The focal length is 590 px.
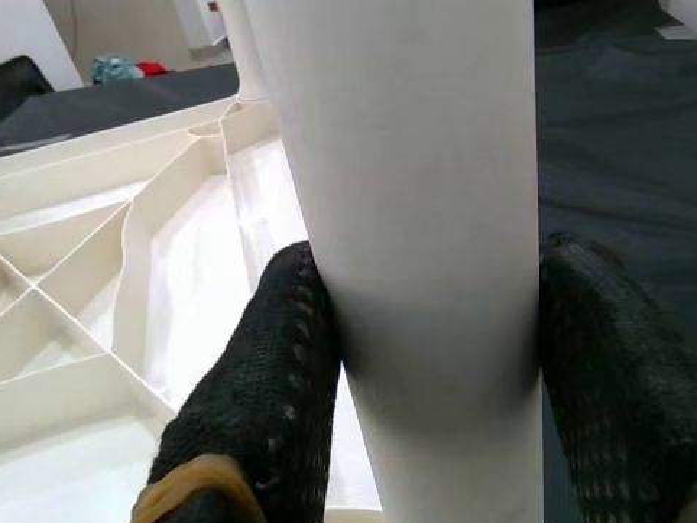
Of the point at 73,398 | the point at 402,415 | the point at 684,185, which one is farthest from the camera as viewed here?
the point at 684,185

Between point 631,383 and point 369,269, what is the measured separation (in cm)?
3.3

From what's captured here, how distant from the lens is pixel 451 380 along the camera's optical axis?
83mm

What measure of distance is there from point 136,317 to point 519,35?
0.975ft

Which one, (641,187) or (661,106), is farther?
(661,106)

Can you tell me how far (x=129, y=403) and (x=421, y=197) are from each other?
0.246 meters

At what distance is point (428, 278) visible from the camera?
74mm

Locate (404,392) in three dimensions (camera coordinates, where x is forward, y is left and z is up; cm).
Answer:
(8.6, -0.8, -1.9)

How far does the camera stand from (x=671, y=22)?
646 millimetres

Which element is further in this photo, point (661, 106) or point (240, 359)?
point (661, 106)

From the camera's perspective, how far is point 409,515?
0.330ft

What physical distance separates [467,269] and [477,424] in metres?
0.028

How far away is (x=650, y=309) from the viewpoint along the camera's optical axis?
0.067m

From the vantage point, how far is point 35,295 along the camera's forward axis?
354mm

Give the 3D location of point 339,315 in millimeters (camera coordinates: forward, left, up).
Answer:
(85, 1, -8)

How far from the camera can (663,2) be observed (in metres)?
0.703

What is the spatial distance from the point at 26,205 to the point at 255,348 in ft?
1.648

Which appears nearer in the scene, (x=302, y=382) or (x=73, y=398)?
(x=302, y=382)

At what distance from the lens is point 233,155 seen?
491 millimetres

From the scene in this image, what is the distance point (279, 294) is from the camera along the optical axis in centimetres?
7.9

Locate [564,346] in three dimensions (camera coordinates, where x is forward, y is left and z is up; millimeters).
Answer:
(78, -29, -11)

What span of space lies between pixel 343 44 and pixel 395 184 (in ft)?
0.054

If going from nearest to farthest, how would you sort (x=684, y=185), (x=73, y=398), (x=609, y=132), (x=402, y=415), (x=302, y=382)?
(x=302, y=382) < (x=402, y=415) < (x=73, y=398) < (x=684, y=185) < (x=609, y=132)
